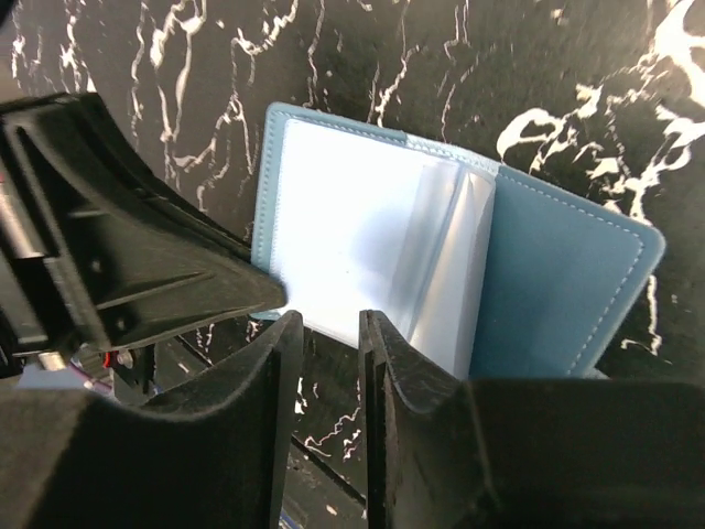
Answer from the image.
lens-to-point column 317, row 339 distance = 23.2 centimeters.
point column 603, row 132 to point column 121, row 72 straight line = 27.9 centimeters.
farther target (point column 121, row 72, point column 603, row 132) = Point column 121, row 72.
